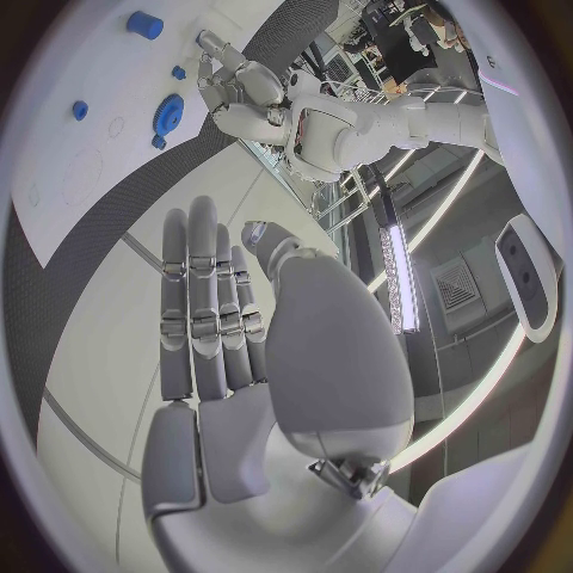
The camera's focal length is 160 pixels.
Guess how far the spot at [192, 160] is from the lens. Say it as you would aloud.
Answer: thirty-nine centimetres
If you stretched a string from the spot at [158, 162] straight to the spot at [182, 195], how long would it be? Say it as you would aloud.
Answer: ninety-nine centimetres
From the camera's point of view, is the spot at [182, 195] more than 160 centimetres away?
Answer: no
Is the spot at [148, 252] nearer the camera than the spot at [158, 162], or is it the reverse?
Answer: the spot at [158, 162]
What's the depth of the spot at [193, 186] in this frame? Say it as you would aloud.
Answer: one hundred six centimetres
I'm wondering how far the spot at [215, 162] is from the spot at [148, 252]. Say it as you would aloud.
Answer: seventy-eight centimetres
